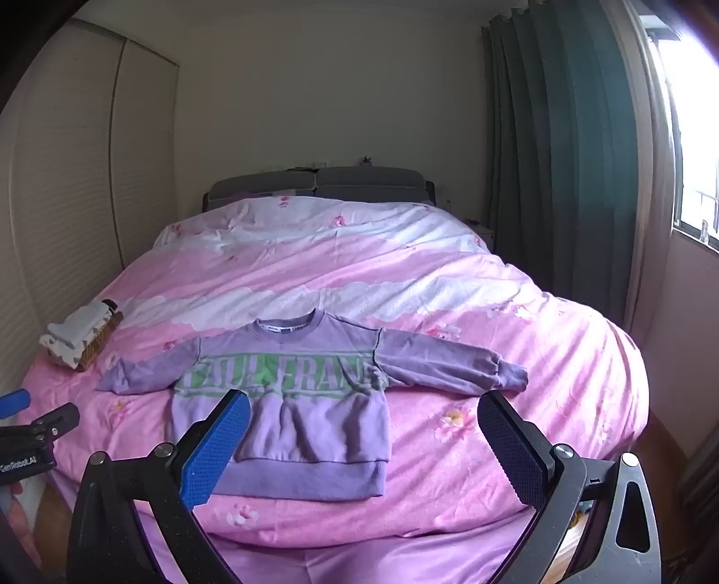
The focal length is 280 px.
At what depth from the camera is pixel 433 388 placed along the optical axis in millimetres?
446

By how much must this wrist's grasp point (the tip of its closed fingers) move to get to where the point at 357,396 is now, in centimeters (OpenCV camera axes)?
(-1.0, 9.7, 28.3)

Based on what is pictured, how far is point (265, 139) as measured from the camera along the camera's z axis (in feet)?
6.365

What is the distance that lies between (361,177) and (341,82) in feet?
3.131

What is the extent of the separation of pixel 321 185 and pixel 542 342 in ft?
6.341

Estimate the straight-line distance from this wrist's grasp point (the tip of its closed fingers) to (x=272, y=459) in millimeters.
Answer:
284

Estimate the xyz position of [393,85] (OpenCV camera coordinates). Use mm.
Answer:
(265, -1960, 1828)

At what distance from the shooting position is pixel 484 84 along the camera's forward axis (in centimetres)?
180.7

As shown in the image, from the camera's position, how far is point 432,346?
524 millimetres

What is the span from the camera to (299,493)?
29.0cm

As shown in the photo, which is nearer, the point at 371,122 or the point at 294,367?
the point at 294,367

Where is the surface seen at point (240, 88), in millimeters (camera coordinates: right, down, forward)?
(-1085, -1952, 1680)

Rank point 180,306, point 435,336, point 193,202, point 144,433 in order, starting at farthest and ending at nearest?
point 193,202 → point 180,306 → point 435,336 → point 144,433

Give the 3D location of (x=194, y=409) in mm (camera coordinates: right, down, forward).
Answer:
(-269, 159, 365)

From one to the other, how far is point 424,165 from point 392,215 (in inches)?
59.96

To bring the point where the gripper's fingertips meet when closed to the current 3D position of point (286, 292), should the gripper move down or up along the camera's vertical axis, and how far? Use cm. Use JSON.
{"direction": "up", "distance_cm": 7.9}

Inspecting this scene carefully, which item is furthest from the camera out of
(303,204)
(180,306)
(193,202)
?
(193,202)

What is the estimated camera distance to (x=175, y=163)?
1873 millimetres

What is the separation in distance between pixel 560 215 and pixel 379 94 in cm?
175.2

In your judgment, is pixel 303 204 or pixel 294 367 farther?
pixel 303 204

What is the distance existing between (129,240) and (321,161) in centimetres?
166.9

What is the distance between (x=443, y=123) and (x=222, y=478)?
2710mm

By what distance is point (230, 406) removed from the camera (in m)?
0.094

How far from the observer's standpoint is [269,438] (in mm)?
347

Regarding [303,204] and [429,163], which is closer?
[303,204]

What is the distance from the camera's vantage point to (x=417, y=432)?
1.234ft

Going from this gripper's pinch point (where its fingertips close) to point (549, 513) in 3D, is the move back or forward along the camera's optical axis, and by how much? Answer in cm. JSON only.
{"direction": "back", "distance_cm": 9.0}
